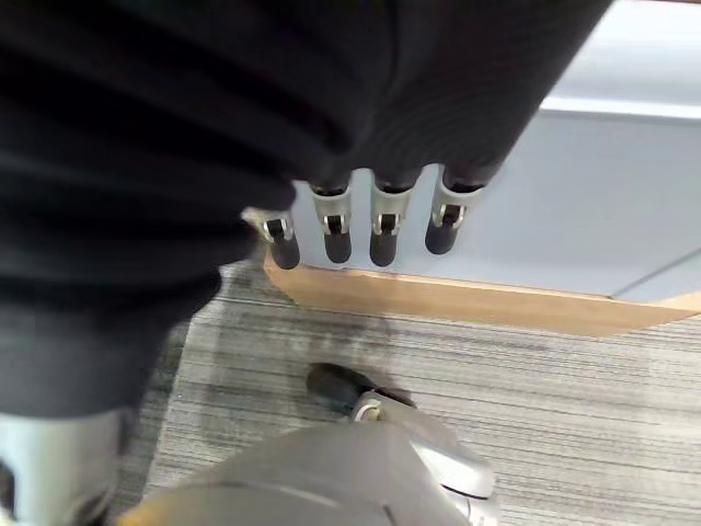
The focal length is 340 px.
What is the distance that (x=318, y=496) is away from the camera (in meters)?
0.121

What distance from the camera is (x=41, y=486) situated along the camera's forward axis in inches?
2.53

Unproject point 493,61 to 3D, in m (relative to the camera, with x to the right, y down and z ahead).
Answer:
(0.029, -0.039, 0.062)

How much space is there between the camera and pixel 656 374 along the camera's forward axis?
503 millimetres

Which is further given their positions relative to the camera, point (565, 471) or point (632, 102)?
point (565, 471)

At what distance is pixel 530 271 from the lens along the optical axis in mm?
326

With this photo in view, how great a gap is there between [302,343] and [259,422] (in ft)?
0.466

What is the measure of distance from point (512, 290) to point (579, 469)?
0.302 m

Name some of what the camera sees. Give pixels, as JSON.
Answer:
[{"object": "floor", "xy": [613, 427]}]

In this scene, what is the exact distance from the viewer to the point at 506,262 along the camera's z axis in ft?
1.031

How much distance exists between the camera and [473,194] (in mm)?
131

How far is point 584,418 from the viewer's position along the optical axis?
1.644ft

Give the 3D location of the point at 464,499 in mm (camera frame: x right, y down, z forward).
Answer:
(106, 177, 280)

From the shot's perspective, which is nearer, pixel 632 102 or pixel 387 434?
pixel 632 102

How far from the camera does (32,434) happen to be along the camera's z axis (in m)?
0.056

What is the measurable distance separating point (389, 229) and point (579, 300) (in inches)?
12.78

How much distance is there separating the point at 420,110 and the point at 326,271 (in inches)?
14.70

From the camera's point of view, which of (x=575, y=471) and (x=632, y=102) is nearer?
(x=632, y=102)
